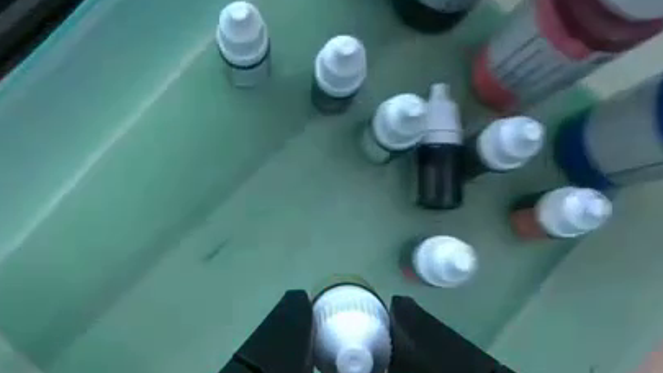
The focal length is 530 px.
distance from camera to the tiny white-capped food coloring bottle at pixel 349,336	9.0cm
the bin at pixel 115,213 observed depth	20.7cm
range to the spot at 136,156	21.2cm
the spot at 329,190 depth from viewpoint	21.8cm
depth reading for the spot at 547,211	19.4cm
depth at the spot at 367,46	22.9cm
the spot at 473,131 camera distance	22.8cm
